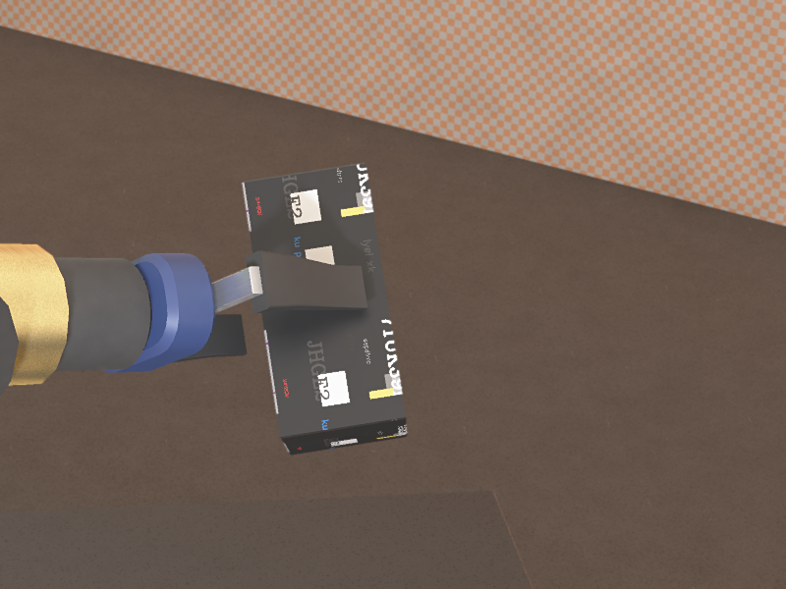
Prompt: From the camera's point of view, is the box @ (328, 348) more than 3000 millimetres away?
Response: no

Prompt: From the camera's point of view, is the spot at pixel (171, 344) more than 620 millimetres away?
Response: yes

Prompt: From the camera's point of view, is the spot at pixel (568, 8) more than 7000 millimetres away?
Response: no

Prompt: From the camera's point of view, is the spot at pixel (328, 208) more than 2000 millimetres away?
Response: no

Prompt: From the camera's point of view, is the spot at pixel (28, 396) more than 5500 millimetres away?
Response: no

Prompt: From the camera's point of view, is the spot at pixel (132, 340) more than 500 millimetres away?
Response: yes

